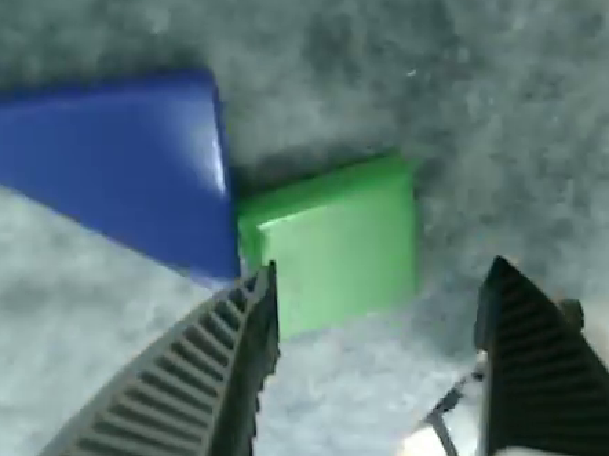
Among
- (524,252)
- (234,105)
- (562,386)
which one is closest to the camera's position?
(562,386)

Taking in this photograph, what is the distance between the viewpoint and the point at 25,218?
118 millimetres

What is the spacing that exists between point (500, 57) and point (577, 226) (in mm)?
56

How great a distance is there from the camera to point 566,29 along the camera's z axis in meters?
0.12

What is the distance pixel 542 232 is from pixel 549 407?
7.1 centimetres

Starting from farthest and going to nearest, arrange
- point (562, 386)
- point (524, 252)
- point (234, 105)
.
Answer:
1. point (524, 252)
2. point (234, 105)
3. point (562, 386)

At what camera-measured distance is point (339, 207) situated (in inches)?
4.73

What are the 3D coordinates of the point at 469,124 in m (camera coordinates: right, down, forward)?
(0.034, -0.021, 0.126)

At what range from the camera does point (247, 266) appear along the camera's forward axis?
130 millimetres

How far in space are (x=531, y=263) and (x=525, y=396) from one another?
7.3 centimetres

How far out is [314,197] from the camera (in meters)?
0.12

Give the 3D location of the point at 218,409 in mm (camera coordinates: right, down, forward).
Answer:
(-12, 26, 90)

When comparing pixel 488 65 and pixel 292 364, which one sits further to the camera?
pixel 292 364

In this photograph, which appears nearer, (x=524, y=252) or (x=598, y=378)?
(x=598, y=378)

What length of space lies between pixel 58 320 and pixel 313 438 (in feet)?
0.27

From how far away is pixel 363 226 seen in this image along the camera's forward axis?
124 millimetres

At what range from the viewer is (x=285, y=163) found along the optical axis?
122 millimetres

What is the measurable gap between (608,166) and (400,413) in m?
0.09

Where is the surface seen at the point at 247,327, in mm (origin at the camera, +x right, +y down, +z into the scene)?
(-10, 17, 108)

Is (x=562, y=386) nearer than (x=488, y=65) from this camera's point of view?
Yes

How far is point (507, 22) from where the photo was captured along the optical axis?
0.11 m

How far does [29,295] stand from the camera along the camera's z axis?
0.423 feet

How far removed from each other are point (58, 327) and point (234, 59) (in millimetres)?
70
